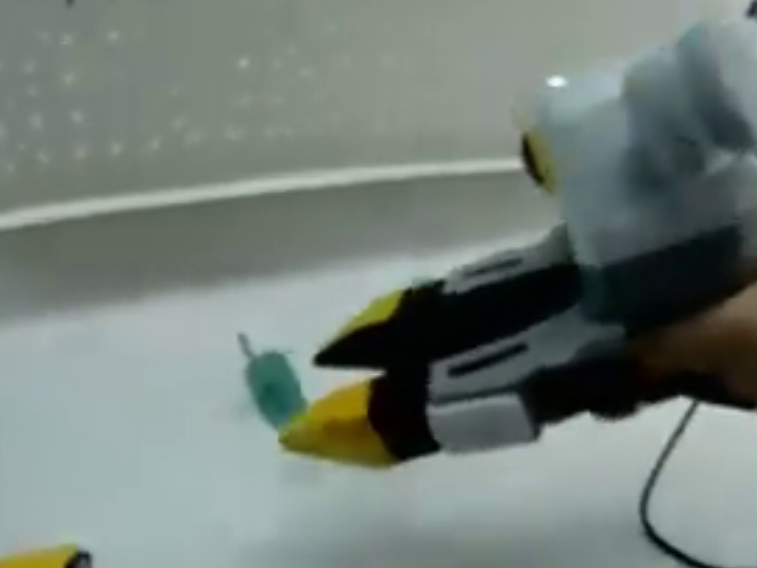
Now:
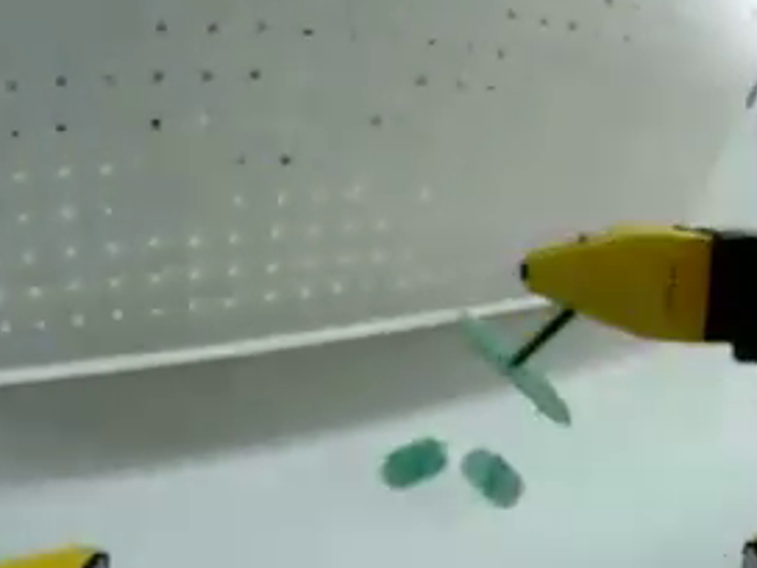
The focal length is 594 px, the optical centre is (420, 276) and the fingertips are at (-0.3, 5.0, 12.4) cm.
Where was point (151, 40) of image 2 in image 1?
out of view
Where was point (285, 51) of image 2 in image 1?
out of view
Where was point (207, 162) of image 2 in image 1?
[205, 14]
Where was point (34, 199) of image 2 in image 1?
[34, 47]
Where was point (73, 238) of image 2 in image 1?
[71, 85]
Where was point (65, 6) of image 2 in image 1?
out of view
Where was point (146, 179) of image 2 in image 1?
[144, 32]
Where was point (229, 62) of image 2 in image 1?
out of view
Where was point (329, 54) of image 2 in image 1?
out of view
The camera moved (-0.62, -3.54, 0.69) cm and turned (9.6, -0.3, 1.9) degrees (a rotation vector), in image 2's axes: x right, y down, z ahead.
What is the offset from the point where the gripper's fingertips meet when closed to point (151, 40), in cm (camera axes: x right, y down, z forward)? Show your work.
In image 1: out of view, so can't triangulate
Depth by eye ≈ 25.2 cm
Right of the camera ≈ -13.1 cm
Down from the camera ≈ -11.5 cm
Offset = (right, down, depth) - fingertips = (-13.1, -11.5, 25.2) - (-0.3, 5.0, 12.4) = (-12.8, -16.5, 12.8) cm
Is that point where the fingertips would close? no
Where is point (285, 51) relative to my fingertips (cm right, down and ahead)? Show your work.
In image 1: out of view, so can't triangulate
Depth by eye ≈ 29.1 cm
Right of the camera ≈ -7.1 cm
Down from the camera ≈ -11.8 cm
Offset = (right, down, depth) - fingertips = (-7.1, -11.8, 29.1) - (-0.3, 5.0, 12.4) = (-6.8, -16.8, 16.7) cm
Is that point where the fingertips would close? no
